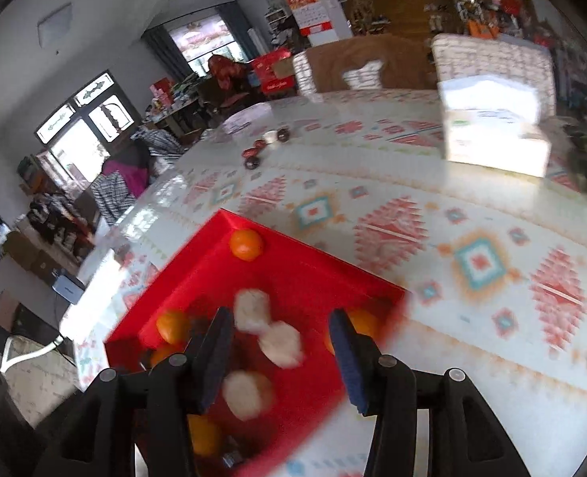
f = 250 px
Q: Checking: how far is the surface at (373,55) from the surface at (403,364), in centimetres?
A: 81.7 cm.
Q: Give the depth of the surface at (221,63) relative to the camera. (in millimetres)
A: 2615 mm.
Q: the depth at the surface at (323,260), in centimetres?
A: 19.1 cm.
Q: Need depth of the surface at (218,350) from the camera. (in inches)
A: 3.4 in.
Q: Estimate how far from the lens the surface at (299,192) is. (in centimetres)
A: 30.9 cm.
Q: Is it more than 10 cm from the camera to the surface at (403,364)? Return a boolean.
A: False
